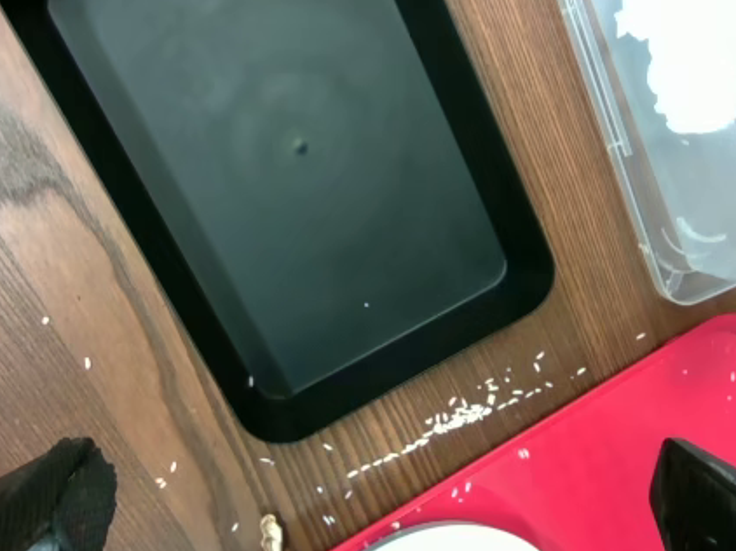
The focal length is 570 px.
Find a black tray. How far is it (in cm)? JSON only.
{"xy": [260, 77], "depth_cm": 30.3}
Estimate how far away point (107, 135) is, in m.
0.289
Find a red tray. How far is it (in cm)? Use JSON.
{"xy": [558, 487], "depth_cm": 37.3}
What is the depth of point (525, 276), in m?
0.348
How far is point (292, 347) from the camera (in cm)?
32.5
